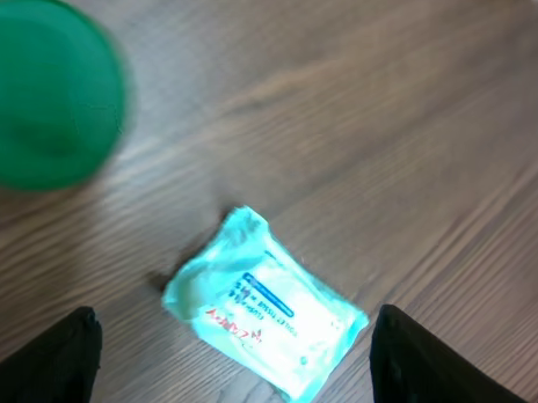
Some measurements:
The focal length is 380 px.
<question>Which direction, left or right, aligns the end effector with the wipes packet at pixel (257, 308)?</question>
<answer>Right.</answer>
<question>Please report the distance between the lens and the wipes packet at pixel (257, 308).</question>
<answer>Approx. 22.0 cm.</answer>
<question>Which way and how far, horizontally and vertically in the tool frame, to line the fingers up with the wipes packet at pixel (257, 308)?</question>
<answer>2.4 cm right, then 8.4 cm down.</answer>
